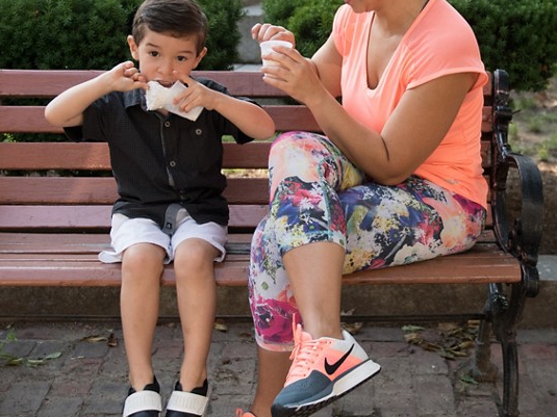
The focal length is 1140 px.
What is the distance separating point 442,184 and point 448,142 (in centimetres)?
12

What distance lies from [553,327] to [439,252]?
1199mm

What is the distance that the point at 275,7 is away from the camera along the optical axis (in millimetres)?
5126

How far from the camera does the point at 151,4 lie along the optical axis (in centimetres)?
330

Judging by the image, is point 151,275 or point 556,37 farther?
point 556,37

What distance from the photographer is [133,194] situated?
3.52m

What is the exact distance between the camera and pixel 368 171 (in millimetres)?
3211

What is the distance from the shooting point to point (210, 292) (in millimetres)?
3220

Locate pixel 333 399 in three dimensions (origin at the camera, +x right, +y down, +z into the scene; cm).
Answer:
(14, 47, 287)

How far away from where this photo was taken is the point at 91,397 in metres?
3.81

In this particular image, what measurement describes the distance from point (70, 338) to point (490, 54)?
208 centimetres

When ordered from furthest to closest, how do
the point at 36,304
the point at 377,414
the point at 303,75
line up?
the point at 36,304 → the point at 377,414 → the point at 303,75

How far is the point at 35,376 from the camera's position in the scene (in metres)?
3.97

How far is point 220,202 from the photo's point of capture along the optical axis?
355cm

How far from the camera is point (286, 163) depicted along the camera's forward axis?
3167mm

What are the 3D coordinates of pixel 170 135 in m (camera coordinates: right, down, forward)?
(-0.33, -0.22, 3.46)

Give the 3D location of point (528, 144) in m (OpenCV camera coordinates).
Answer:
(1.42, -0.36, 6.41)

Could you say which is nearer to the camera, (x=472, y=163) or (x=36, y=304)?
(x=472, y=163)

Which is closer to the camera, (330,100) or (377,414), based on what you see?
(330,100)

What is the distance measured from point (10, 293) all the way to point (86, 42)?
1.02m

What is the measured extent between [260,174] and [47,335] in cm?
126

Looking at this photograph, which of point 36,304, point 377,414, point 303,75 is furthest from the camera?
point 36,304

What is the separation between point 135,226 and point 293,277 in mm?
591
